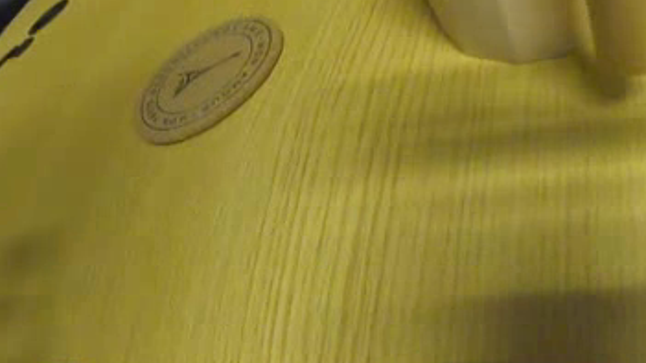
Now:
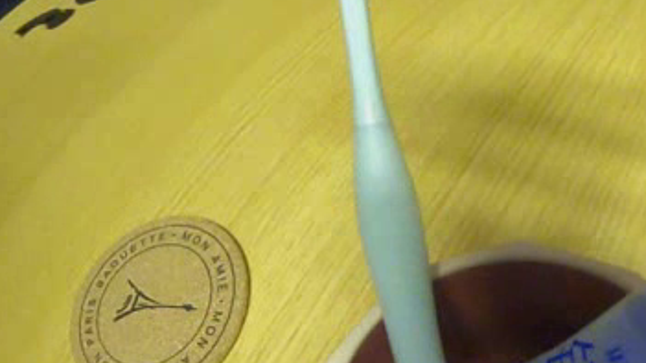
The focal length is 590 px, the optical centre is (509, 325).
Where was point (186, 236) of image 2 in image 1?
[216, 33]
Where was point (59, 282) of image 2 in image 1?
[115, 119]
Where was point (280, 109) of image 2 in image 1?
out of view
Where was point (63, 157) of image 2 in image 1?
[82, 77]
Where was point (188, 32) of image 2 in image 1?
out of view
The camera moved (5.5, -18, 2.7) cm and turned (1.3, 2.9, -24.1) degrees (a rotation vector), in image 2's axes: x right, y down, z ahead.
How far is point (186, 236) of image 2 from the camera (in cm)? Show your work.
In image 1: (216, 33)
Lens distortion: too large to triangulate
Estimated depth ≈ 22.8 cm
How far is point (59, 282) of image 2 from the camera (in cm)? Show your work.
In image 1: (115, 119)
Lens distortion: too large to triangulate
Estimated depth ≈ 22.1 cm
